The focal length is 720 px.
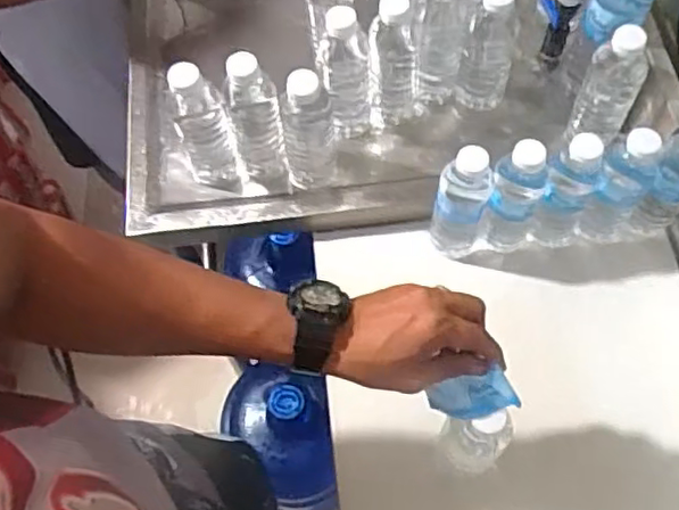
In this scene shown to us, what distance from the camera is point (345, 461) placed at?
2.439 feet

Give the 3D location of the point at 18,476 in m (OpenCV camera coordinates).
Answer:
(-0.162, 0.112, 0.366)

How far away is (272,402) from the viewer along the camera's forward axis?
1.17 metres

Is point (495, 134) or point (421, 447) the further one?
point (495, 134)

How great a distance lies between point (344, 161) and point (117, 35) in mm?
467

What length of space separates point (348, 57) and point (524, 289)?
0.33 m

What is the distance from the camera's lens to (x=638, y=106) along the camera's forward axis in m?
0.81

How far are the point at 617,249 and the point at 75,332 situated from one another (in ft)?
2.03

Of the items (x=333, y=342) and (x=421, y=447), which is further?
(x=421, y=447)

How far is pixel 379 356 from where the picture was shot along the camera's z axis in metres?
0.56

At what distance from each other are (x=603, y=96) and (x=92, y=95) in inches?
30.16

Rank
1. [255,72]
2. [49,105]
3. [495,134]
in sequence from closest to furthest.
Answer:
[255,72], [495,134], [49,105]

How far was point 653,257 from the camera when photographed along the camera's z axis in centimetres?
84.3

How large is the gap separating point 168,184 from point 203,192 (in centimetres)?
4.1

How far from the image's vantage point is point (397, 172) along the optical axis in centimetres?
86.4

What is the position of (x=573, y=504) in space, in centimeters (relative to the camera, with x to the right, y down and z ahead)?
(24.0, 25.5, 72.7)

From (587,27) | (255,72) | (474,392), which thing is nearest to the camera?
(474,392)

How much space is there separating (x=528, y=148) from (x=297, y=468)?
742 millimetres

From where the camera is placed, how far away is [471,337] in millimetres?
574

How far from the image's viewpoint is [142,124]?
2.957 ft

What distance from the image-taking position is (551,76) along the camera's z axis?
0.92 metres

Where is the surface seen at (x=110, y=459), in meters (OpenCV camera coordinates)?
(-0.165, 0.147, 0.520)
